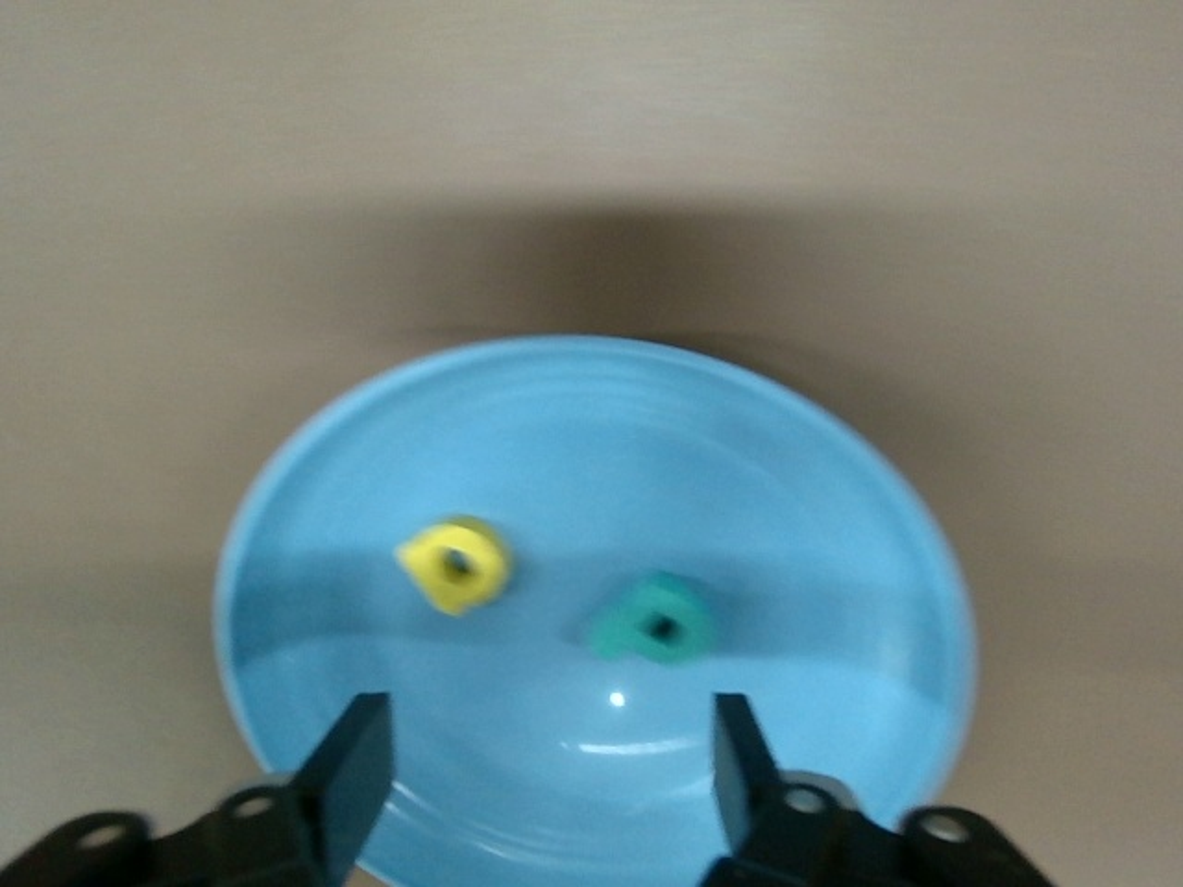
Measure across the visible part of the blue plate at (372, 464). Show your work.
Actual size ≈ 19.2 cm
Edge pixels: (213, 611), (969, 611)
Size in the image = 969 − 213 = 756 px
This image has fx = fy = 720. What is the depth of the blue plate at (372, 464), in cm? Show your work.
Distance = focal length × actual size ÷ size in the image = 720 × 19.2 ÷ 756 = 18.3 cm
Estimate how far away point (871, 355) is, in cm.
17.8
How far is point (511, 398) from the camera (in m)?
0.174
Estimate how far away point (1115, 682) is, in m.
0.211
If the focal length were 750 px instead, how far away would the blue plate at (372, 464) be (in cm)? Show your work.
Distance = focal length × actual size ÷ size in the image = 750 × 19.2 ÷ 756 = 19.0 cm
